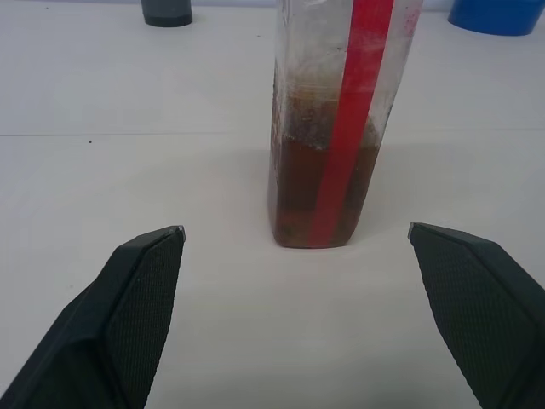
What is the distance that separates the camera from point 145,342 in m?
0.071

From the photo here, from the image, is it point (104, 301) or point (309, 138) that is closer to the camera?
point (104, 301)

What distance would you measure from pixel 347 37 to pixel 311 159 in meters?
0.046

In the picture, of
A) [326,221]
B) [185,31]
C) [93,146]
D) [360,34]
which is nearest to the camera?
[360,34]

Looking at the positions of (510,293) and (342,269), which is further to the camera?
(342,269)

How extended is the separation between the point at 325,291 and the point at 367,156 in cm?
6.2

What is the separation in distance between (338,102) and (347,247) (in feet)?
0.253

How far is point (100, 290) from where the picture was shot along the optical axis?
0.212ft

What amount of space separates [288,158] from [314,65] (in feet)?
0.122

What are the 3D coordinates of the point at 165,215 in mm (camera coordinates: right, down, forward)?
(-57, 4, 178)

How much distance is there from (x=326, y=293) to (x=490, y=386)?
83mm

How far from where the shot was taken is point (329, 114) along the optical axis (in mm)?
124

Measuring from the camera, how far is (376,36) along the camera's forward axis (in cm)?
10.7

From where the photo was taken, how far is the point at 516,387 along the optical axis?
61 mm

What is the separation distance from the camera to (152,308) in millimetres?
75

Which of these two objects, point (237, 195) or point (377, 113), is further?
point (237, 195)

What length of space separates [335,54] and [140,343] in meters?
0.102

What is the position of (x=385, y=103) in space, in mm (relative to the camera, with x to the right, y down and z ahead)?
(41, -38, 123)

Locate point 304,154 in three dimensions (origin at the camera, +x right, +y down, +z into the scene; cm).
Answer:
(1.3, -2.1, 13.4)

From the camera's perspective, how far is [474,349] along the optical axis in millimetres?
72

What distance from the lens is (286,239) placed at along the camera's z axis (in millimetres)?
163

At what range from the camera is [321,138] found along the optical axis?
130 millimetres

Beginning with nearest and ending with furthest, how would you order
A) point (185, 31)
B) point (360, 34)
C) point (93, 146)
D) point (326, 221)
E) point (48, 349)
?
point (48, 349)
point (360, 34)
point (326, 221)
point (93, 146)
point (185, 31)
